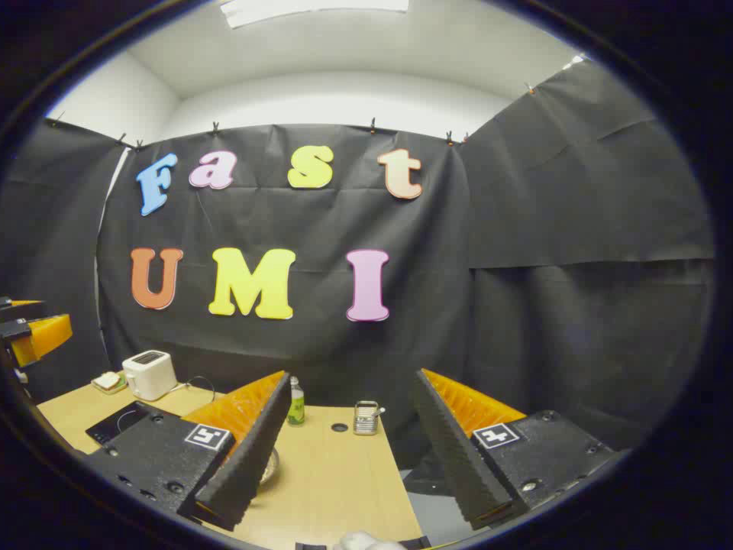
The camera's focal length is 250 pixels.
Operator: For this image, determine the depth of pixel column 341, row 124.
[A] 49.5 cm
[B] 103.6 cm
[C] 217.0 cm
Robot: B
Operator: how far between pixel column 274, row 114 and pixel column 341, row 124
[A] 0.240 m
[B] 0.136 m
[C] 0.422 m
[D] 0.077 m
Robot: C
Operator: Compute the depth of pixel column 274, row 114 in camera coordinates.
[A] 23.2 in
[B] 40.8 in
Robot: B
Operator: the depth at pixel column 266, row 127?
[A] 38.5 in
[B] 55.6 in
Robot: A
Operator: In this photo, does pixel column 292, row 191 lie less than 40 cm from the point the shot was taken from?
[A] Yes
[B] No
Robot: B
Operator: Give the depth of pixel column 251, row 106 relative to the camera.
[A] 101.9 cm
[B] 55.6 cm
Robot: A
